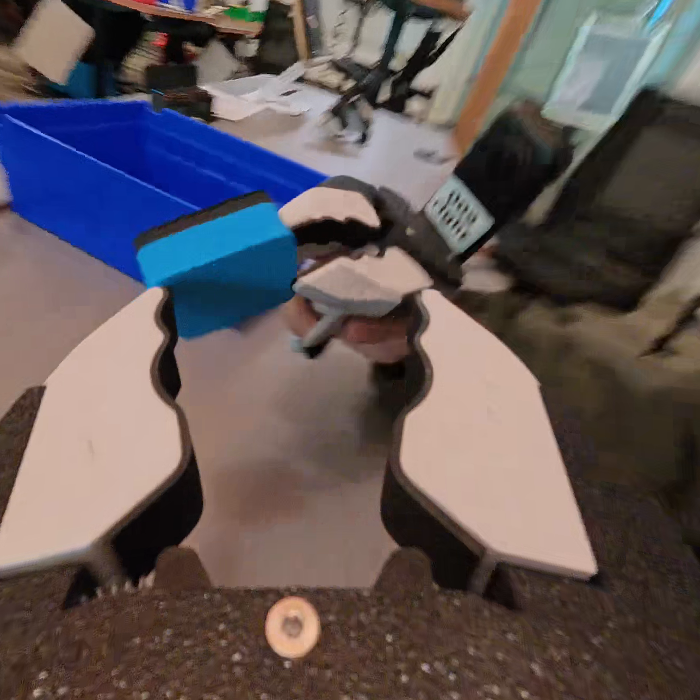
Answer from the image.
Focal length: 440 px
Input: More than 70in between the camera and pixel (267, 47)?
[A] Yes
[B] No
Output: [A] Yes
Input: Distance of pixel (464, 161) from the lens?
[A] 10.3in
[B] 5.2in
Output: [A] 10.3in
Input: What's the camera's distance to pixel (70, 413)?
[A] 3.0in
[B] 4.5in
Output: [A] 3.0in
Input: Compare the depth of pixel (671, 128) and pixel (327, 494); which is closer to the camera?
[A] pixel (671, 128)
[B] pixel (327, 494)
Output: [B] pixel (327, 494)
